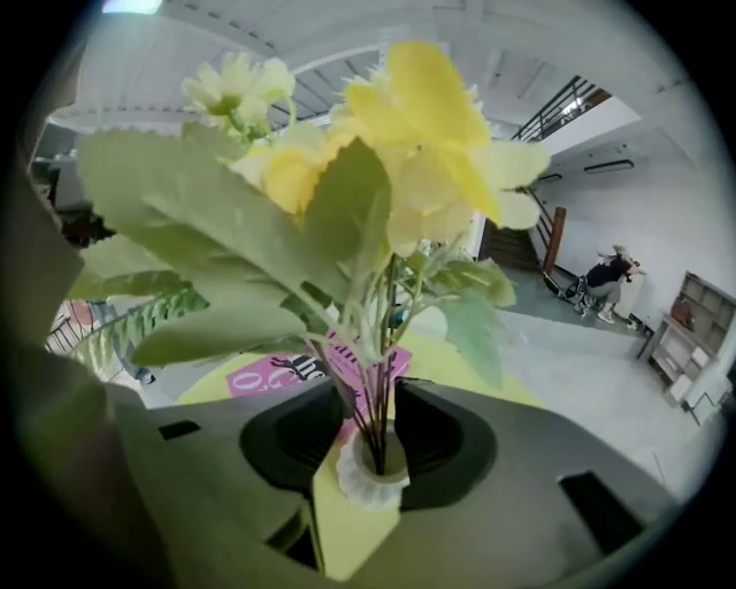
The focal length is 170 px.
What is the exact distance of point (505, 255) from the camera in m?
2.788

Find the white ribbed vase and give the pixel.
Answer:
(370, 479)

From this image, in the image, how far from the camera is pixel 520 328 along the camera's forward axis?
1.304m

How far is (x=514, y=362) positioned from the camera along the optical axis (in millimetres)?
1153
